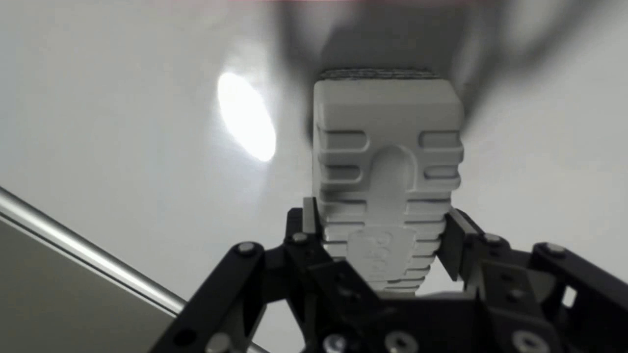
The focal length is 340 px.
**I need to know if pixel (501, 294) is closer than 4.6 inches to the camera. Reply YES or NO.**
YES

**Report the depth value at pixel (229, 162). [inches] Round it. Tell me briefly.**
Pixel (229, 162) sits about 8 inches away.

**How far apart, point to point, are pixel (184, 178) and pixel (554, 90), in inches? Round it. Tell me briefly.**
approx 8 inches

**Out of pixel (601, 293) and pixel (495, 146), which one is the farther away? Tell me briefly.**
Pixel (495, 146) is the farther one.

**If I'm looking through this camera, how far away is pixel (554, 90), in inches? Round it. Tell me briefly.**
The depth is 6 inches.

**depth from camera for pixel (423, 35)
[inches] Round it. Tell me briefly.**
The camera is 6 inches from pixel (423, 35).

